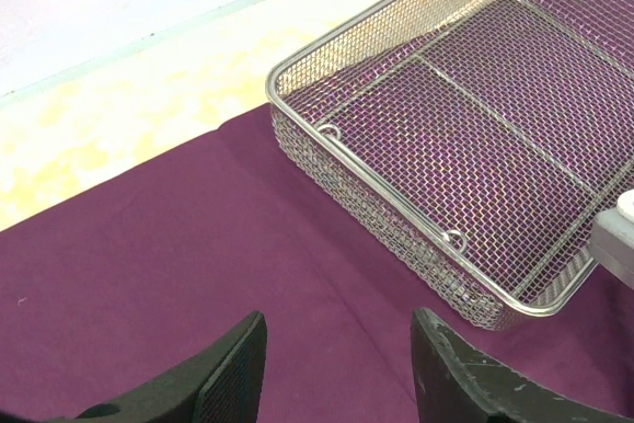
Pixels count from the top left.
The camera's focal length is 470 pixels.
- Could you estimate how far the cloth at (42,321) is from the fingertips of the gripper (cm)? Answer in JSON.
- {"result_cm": 25.7}
